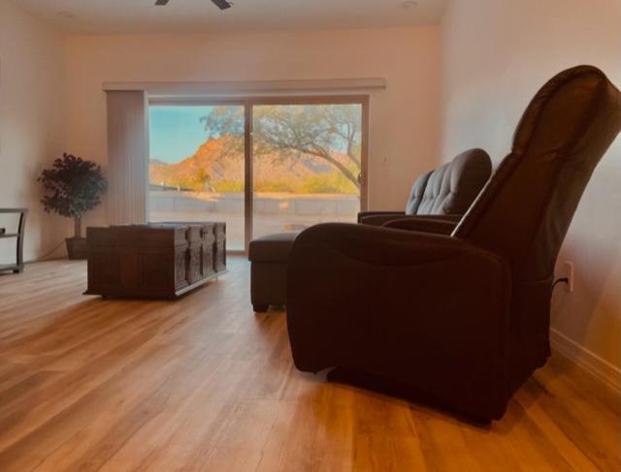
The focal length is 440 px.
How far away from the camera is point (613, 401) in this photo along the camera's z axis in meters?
1.47

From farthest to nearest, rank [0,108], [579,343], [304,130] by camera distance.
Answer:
[304,130] > [0,108] > [579,343]

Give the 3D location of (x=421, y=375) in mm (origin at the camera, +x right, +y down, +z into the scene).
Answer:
(348, 437, 1362)

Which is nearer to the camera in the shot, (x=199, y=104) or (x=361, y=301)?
(x=361, y=301)

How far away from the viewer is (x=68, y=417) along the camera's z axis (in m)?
1.32

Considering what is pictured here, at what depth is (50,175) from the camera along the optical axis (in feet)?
16.6

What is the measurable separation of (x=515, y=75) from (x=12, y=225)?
497 cm

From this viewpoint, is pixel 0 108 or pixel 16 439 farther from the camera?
pixel 0 108

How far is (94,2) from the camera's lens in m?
4.58

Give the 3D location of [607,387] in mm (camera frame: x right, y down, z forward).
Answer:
(1065, 542, 1559)

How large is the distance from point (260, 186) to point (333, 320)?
430 centimetres

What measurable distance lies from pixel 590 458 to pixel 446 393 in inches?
14.9

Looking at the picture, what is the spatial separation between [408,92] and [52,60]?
432cm

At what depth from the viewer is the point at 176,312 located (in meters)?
2.71

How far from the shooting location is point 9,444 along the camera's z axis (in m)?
1.16

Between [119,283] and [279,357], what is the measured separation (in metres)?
1.66

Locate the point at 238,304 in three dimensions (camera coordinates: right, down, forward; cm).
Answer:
(-49, 47, 295)

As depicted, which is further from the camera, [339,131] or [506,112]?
[339,131]

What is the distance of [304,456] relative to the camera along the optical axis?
113cm

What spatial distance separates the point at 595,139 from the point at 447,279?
552 millimetres

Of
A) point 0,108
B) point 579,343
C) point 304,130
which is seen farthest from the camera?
point 304,130

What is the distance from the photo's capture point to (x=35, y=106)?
5023mm

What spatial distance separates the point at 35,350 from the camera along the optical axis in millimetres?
1942
